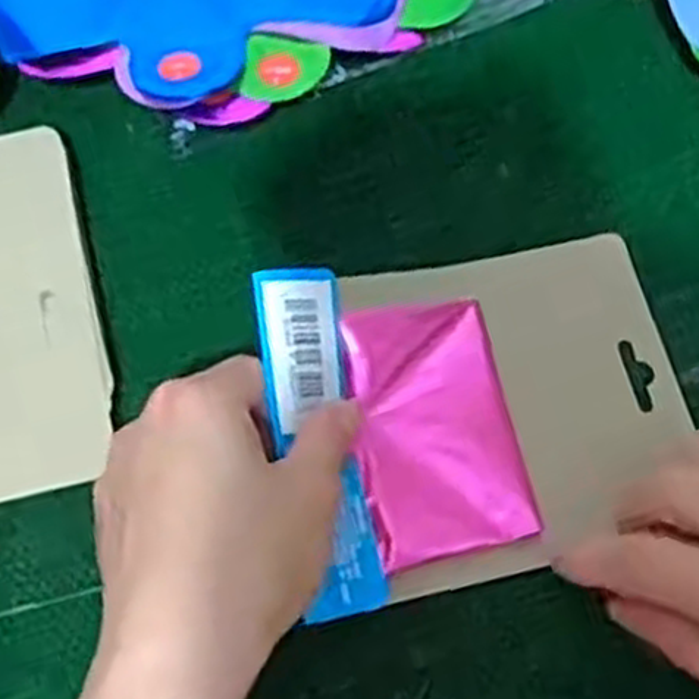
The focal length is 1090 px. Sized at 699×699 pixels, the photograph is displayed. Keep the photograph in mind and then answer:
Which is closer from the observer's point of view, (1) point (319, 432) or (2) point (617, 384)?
(1) point (319, 432)

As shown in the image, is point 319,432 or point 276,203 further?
point 276,203

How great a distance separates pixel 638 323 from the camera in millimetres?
390

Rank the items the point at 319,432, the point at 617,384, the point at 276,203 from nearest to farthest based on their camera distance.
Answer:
the point at 319,432 < the point at 617,384 < the point at 276,203

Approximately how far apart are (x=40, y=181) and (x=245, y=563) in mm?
181

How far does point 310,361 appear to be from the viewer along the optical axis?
1.186 ft

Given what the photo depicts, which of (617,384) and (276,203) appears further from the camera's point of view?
(276,203)

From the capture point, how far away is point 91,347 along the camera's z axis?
1.237 ft

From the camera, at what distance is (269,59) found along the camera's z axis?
408mm

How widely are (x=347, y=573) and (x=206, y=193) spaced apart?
0.167m

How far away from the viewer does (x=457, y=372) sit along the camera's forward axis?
37.6 cm

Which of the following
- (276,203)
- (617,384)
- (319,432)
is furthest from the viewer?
(276,203)

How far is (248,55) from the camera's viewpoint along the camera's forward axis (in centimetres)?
40.8

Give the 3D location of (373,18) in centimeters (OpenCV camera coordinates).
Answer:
(1.0, -12.9, 41.9)

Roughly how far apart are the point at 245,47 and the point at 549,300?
149mm

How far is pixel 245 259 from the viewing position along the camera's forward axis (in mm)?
441

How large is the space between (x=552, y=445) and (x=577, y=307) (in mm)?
54

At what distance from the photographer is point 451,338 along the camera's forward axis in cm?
38.2

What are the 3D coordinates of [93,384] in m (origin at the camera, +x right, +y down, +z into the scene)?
(-0.086, 0.011, 0.371)

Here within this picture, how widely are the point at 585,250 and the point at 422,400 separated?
0.292 ft

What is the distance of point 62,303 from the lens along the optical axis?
0.383 m

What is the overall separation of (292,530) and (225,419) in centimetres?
3.7

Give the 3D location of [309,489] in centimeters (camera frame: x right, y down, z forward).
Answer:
(-1.1, 4.0, 31.3)
